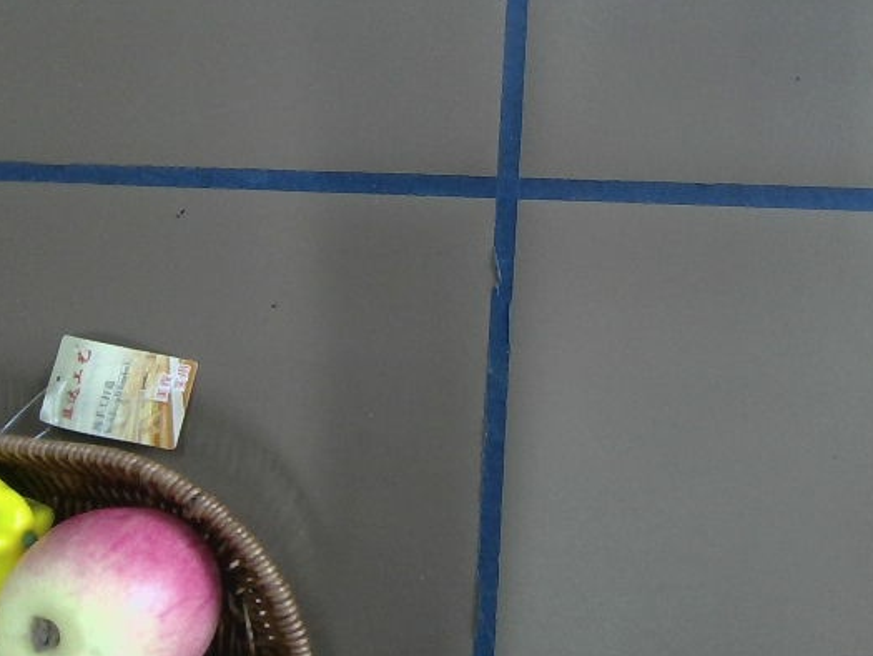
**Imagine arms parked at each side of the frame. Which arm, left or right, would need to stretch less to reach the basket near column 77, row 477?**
left

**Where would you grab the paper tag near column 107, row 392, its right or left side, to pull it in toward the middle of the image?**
right

